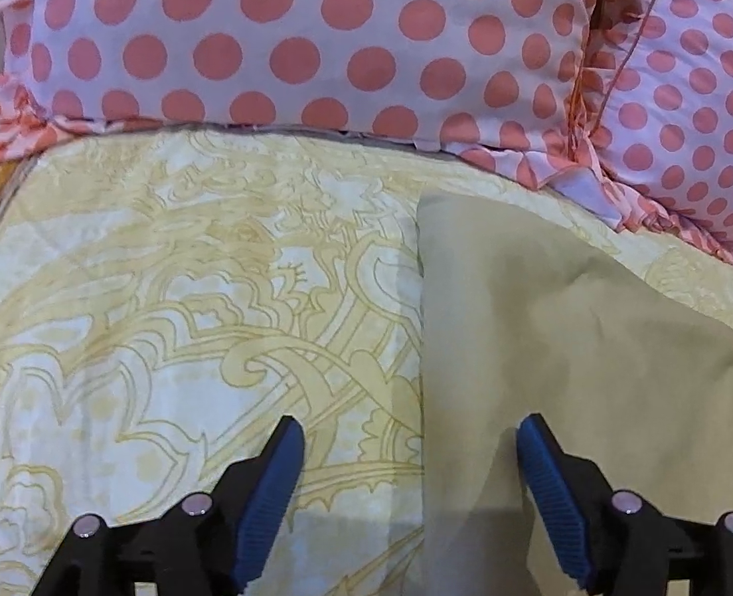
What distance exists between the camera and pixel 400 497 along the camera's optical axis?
126 millimetres

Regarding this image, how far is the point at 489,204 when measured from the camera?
20.1cm

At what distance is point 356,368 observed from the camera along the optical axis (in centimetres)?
15.4

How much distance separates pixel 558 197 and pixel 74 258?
1.031 ft

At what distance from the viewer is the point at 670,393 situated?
6.50 inches

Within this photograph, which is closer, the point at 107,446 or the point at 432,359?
the point at 107,446

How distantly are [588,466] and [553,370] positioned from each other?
0.249 feet

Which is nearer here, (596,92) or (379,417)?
(379,417)

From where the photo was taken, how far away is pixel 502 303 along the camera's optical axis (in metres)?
0.165

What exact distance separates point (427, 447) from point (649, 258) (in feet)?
0.866

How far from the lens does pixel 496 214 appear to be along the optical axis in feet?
0.642

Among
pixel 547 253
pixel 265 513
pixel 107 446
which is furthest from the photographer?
pixel 547 253

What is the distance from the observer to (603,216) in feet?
0.913

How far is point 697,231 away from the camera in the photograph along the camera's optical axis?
353 mm

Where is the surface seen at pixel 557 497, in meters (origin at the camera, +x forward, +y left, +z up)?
(0.082, -0.045, -0.048)

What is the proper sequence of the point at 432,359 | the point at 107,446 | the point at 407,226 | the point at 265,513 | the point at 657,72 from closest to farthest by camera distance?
the point at 265,513 < the point at 107,446 < the point at 432,359 < the point at 407,226 < the point at 657,72

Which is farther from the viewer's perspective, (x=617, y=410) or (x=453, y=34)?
(x=453, y=34)

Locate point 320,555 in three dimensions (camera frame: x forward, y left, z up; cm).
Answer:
(10.9, 1.6, -7.9)

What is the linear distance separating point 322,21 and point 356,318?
16.8cm

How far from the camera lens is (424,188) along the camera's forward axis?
0.239 metres

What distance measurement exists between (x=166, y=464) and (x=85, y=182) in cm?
16.2

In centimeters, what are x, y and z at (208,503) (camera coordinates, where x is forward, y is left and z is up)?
(7.5, 3.5, -4.3)

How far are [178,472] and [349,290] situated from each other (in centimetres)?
10.2
